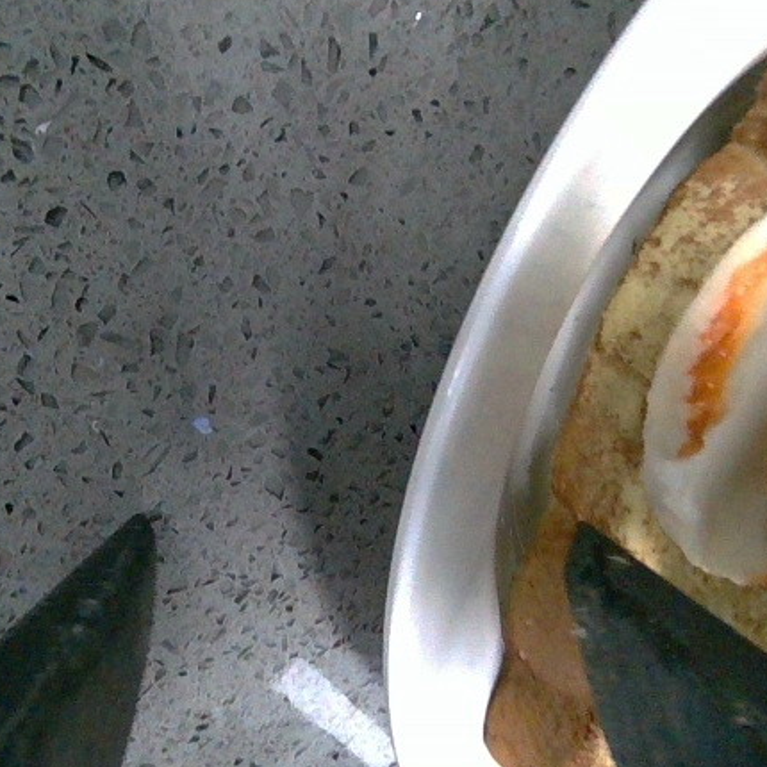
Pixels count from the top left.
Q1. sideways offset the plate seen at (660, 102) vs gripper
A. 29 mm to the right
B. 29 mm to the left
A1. A.

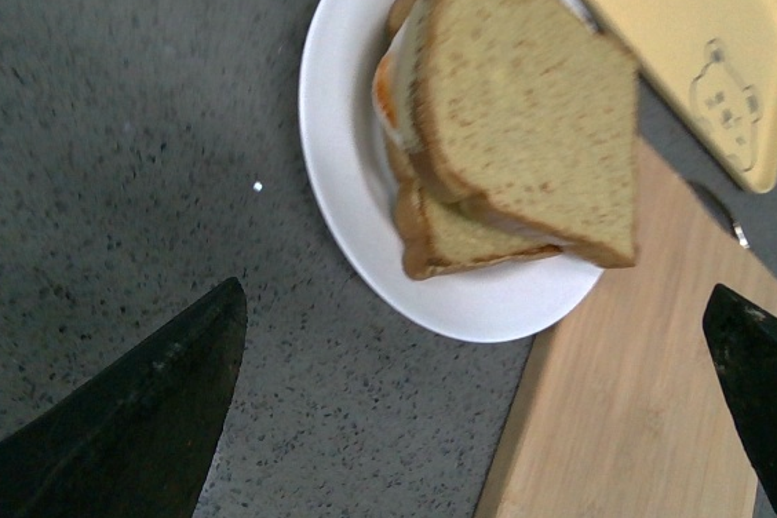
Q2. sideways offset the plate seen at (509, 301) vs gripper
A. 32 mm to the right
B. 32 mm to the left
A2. A.

